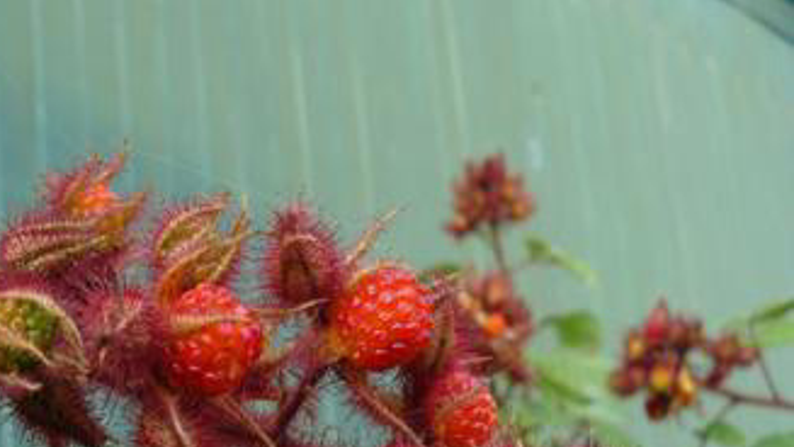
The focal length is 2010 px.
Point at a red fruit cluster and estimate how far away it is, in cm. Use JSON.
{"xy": [231, 402], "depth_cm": 23.6}
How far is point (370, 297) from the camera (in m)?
0.244
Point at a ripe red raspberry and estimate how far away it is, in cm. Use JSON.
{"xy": [212, 343], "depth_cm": 22.8}
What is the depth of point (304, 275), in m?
0.255
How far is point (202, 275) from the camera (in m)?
0.242
